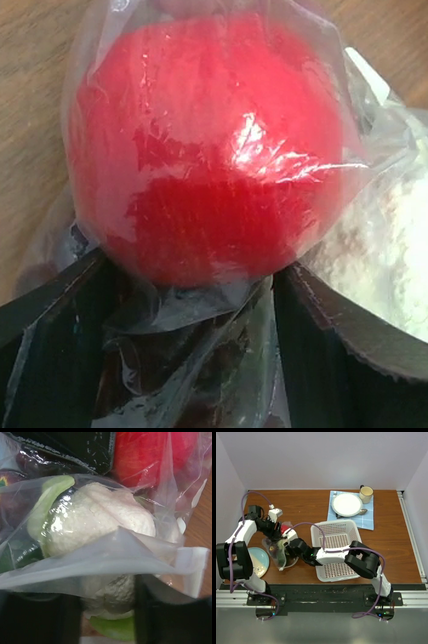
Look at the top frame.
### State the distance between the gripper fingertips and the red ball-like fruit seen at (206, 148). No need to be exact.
approx. 0.05 metres

